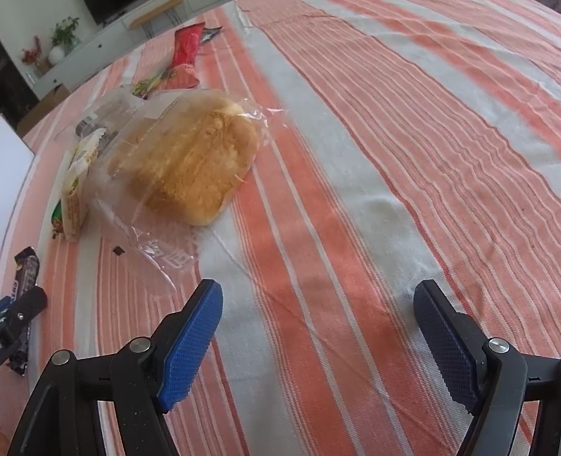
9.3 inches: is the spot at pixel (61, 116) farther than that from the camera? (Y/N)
Y.
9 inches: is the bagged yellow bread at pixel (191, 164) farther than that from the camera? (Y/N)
N.
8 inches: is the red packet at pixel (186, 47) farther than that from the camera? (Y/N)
Y.
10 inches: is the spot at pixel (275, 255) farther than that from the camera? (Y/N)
N.
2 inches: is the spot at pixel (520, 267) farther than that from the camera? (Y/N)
Y.
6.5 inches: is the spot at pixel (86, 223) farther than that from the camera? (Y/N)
Y.
